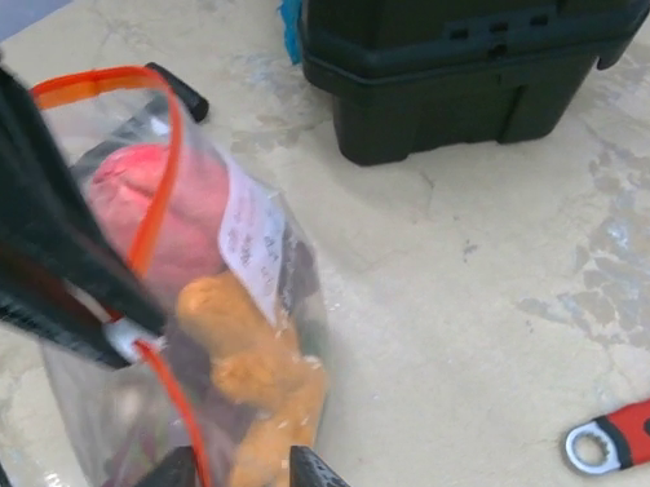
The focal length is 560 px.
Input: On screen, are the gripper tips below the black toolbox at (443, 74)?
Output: Yes.
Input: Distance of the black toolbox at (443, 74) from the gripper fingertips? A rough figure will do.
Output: The black toolbox at (443, 74) is 31 cm away.
